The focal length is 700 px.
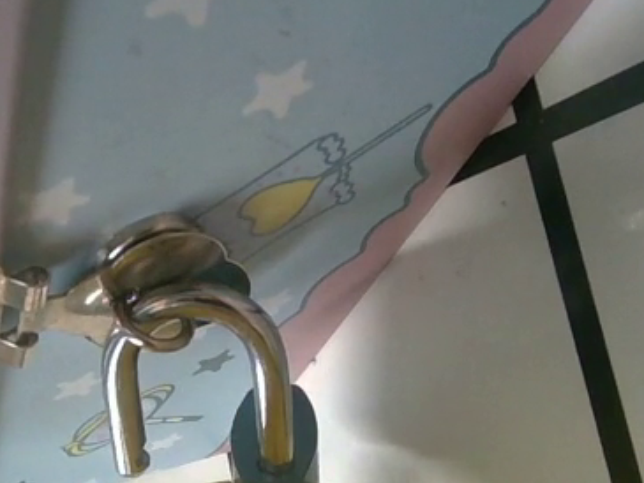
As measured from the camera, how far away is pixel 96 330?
8.3 cm

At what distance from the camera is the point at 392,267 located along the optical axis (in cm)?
10.7

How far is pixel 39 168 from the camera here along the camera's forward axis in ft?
0.195

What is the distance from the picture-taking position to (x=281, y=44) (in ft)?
0.203

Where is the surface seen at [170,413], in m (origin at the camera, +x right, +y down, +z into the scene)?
(-0.026, 0.030, 0.117)

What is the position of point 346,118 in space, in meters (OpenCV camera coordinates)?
(0.002, -0.013, 0.074)

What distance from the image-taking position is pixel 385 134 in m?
0.080

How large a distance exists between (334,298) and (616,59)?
2.06 inches

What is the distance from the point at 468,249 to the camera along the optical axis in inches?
3.73

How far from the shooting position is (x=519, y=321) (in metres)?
0.089

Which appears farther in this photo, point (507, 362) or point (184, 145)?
point (507, 362)

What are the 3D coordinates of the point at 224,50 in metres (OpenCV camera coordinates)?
(-0.008, -0.016, 0.059)

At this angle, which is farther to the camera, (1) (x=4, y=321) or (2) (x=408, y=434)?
(2) (x=408, y=434)

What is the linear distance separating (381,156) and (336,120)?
0.011 meters

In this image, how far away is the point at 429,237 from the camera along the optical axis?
100mm

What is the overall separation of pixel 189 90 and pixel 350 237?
40 mm

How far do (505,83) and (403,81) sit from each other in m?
0.015

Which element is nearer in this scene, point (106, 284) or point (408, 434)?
point (106, 284)

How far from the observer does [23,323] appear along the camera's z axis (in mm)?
74

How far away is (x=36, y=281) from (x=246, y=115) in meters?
0.027
